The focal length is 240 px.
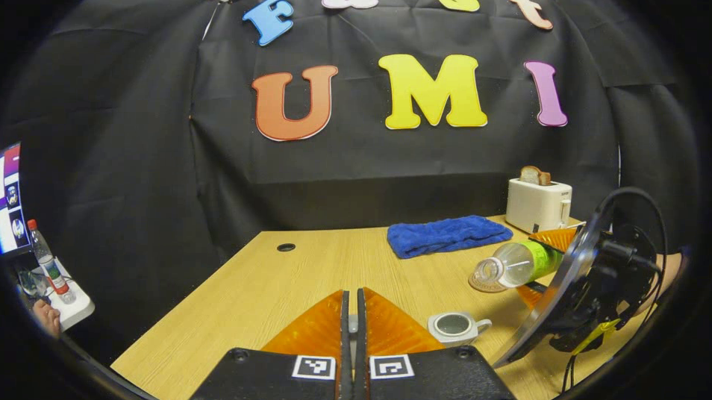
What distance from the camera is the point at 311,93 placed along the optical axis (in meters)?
0.676

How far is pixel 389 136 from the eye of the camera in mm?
675

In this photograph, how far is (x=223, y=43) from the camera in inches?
24.92

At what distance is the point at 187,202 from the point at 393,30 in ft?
3.160

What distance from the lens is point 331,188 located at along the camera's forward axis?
713mm

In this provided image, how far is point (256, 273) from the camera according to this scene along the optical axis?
0.467 meters

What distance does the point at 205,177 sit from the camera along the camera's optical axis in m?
0.721

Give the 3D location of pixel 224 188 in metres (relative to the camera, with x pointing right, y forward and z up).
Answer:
(-0.462, 0.747, 0.044)

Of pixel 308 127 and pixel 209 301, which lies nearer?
pixel 209 301

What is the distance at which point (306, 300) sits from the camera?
373 millimetres

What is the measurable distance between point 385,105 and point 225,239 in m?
0.759

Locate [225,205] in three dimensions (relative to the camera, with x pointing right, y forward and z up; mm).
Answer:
(-459, 754, -25)

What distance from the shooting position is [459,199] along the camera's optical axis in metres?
0.688

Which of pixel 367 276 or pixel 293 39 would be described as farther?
pixel 293 39

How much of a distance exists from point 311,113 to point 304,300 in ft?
1.942

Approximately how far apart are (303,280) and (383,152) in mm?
455

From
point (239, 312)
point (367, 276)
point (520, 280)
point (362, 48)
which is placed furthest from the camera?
point (362, 48)
